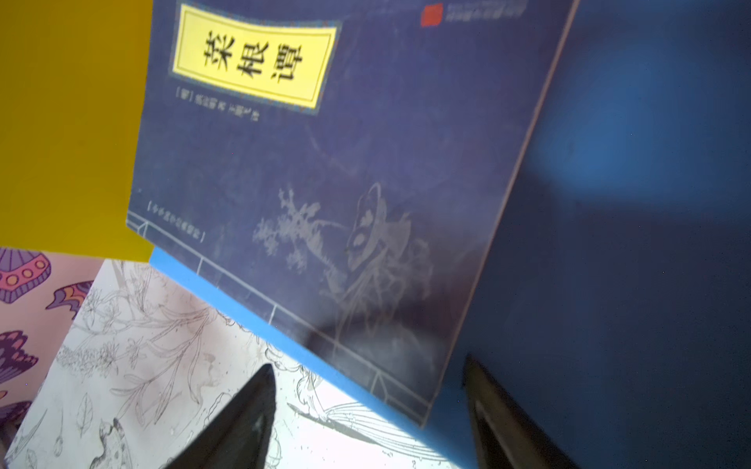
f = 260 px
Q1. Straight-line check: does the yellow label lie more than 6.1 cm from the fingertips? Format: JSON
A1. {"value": true}

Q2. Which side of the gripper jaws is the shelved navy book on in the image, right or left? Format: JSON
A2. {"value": "left"}

